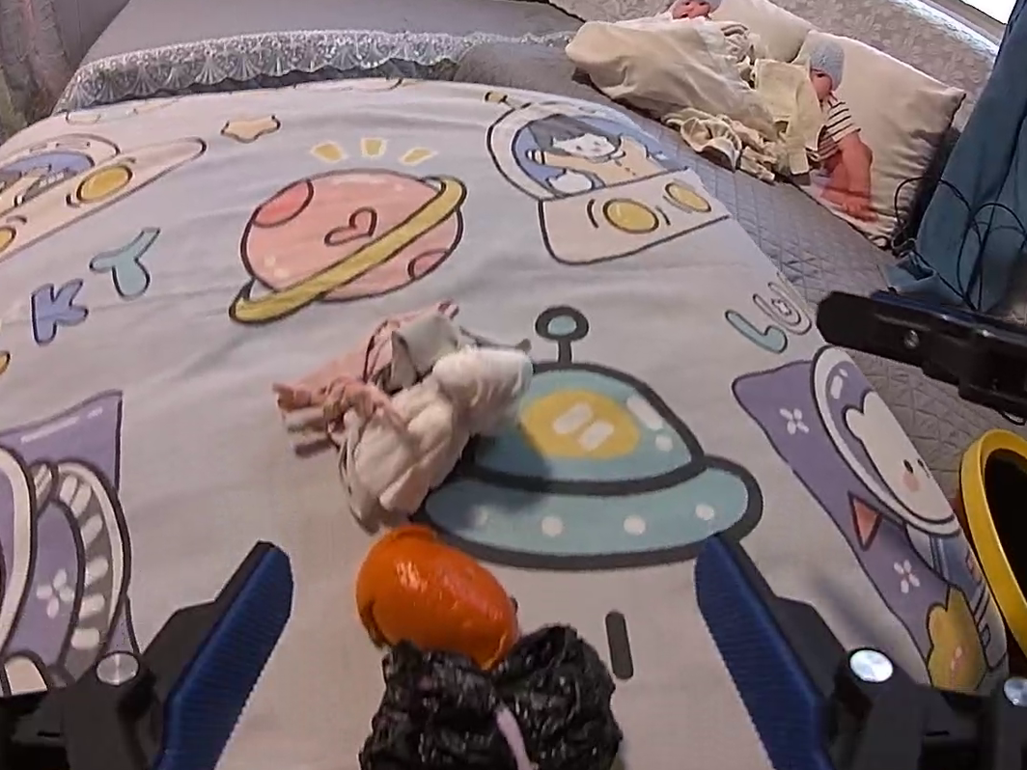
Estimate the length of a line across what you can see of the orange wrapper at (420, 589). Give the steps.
True size: about 5.7 cm
Edge pixels: (356, 576), (516, 610)
Size in pixels = sqrt((516 - 356)^2 + (610 - 576)^2) = 164 px
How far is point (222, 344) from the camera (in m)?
0.292
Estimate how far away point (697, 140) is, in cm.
96.0
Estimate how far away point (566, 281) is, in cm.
37.7
